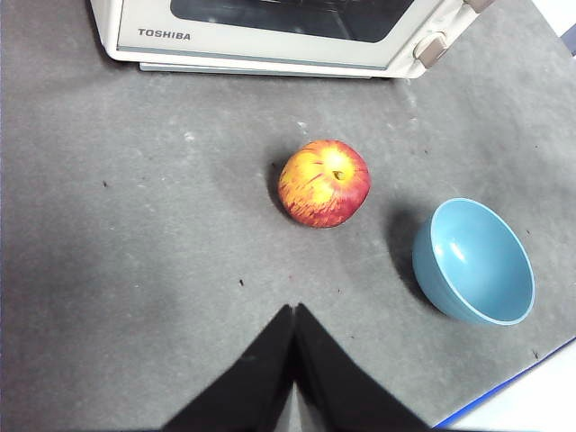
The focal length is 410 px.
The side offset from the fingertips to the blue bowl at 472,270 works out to 18 cm to the right.
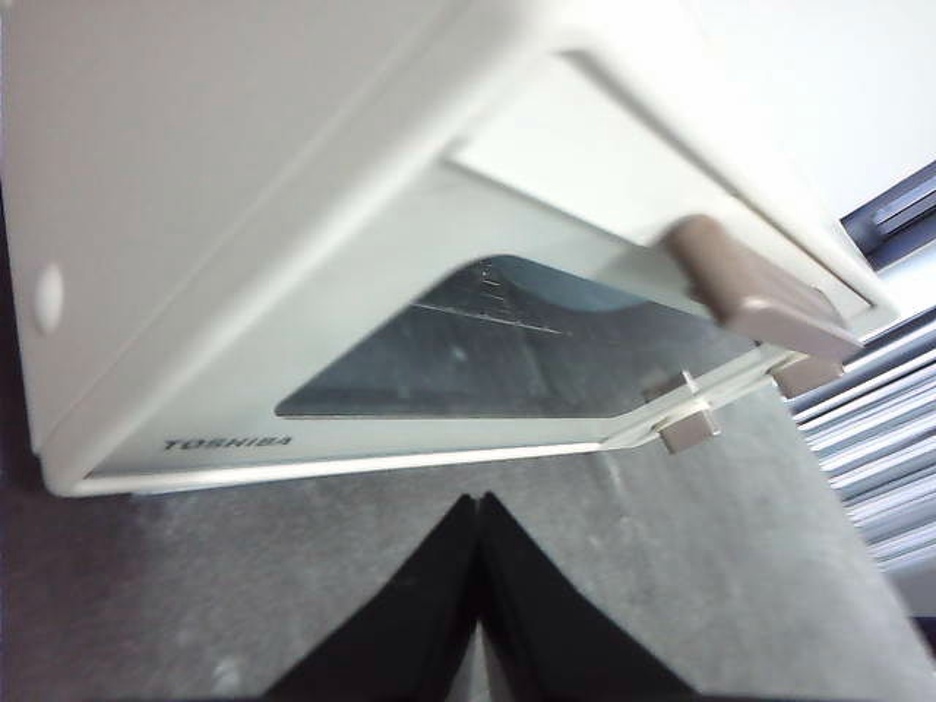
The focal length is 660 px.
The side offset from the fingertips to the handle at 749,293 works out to 6 cm to the right.
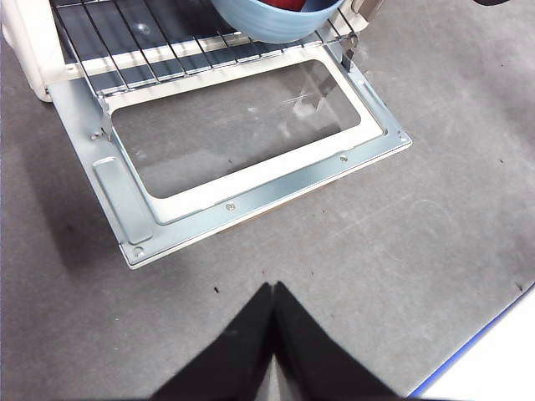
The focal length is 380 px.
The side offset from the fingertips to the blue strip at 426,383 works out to 13 cm to the right.
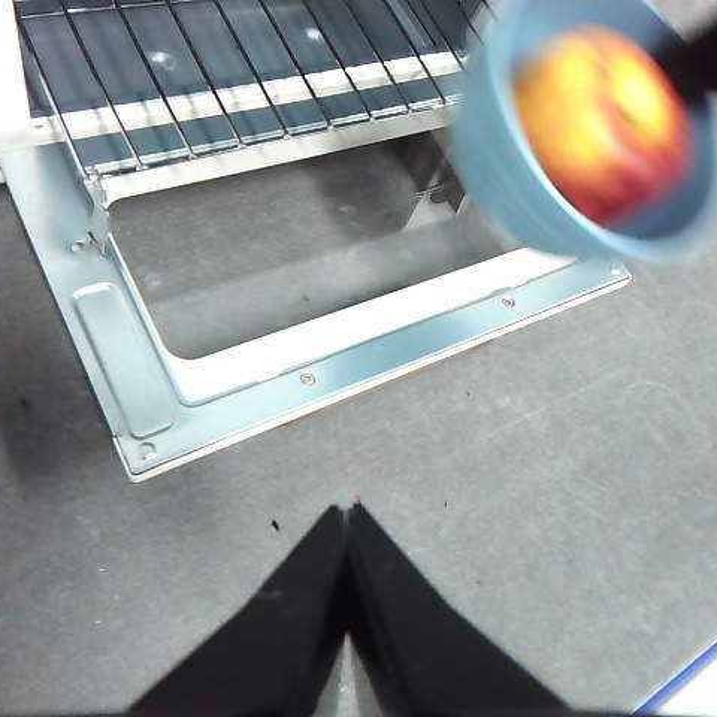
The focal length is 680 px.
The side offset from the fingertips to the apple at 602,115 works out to 9 cm to the right.
